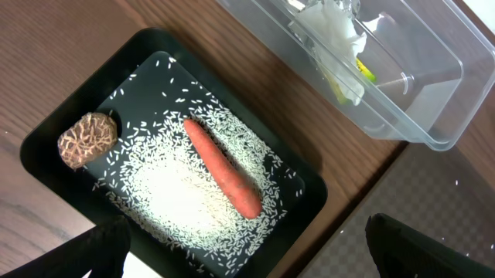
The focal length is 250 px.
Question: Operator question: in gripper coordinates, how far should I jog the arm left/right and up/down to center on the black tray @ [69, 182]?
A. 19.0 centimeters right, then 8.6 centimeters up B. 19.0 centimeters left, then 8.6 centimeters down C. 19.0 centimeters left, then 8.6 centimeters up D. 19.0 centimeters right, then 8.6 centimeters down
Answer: B

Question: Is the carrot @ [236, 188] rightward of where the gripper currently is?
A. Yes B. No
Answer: B

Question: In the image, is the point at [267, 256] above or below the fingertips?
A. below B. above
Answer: A

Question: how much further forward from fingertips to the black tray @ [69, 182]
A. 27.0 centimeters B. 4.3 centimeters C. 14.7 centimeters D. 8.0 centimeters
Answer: C

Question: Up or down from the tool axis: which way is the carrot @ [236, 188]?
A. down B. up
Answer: A

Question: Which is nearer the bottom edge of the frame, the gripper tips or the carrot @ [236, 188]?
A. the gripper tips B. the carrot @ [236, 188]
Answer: A

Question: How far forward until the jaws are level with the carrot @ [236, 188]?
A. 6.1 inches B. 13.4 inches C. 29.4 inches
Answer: A

